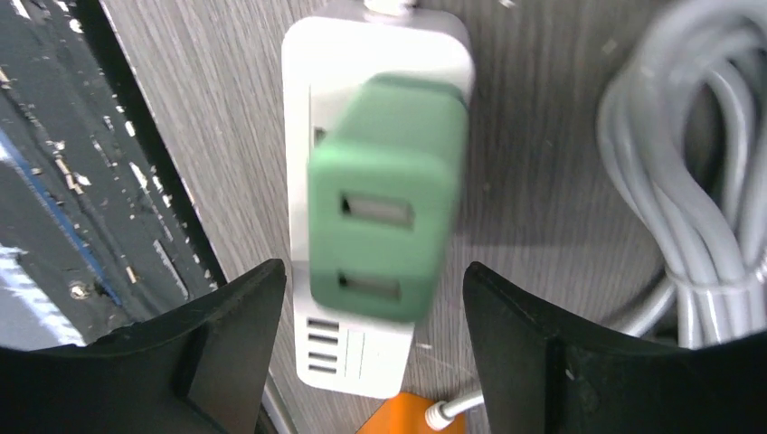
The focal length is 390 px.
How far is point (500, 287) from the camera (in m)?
0.111
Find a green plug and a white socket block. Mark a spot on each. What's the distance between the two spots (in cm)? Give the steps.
Green plug: pixel (387, 158), depth ≈ 6.2 cm
White socket block: pixel (347, 44), depth ≈ 9.3 cm
Offset in the image plane ≈ 3.3 cm
Depth offset = 9.3 - 6.2 = 3.1 cm
Total distance = √(offset in the image plane² + depth offset²) = √(3.3² + 3.1²) = 4.5 cm
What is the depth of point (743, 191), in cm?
11.4
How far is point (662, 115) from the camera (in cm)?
10.3
